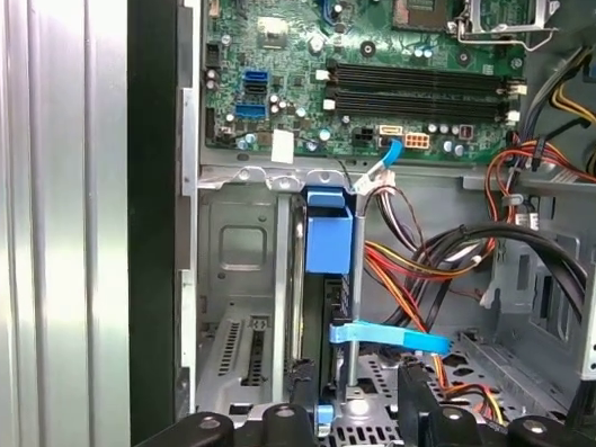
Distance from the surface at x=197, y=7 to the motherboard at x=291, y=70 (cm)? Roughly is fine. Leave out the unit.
15
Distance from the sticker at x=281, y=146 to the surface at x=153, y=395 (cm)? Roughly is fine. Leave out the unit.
16
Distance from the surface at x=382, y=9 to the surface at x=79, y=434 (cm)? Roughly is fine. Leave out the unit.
41
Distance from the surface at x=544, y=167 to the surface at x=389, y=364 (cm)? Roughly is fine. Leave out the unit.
18
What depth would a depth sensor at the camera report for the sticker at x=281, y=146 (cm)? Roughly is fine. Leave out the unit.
29
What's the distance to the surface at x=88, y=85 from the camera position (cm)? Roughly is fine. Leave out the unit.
34
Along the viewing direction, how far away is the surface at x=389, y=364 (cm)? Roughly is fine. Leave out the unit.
32
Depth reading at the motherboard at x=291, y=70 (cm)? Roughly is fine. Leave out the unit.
33
